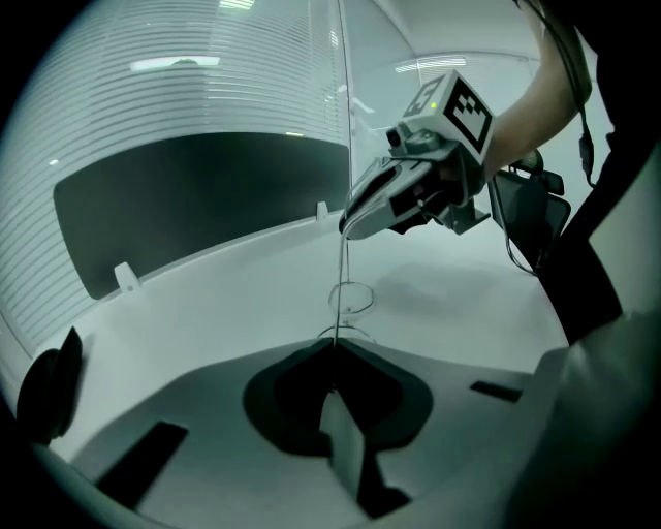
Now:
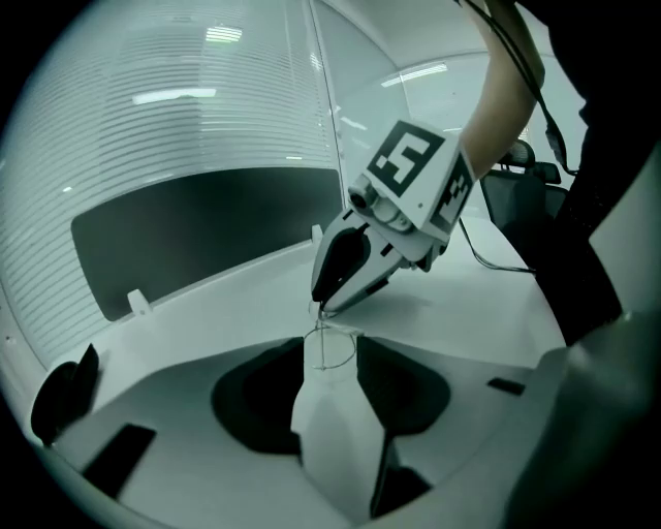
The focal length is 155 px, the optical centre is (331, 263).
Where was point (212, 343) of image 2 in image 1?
[210, 327]
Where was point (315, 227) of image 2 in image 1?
[321, 204]
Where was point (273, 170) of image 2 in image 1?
[282, 139]
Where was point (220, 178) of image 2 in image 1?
[224, 141]
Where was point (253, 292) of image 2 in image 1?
[254, 270]
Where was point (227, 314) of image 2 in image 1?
[226, 293]
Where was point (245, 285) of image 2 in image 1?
[244, 261]
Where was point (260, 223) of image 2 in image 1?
[263, 195]
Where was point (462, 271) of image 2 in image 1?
[470, 266]
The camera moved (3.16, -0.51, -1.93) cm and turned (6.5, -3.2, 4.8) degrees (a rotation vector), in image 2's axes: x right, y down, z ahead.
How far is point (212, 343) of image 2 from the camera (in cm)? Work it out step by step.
In image 1: (210, 327)
Lens distortion: too large to triangulate
Depth ≈ 15.1 cm
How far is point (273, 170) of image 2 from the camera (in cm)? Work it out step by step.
In image 1: (282, 139)
Lens distortion: too large to triangulate
Depth ≈ 37.4 cm
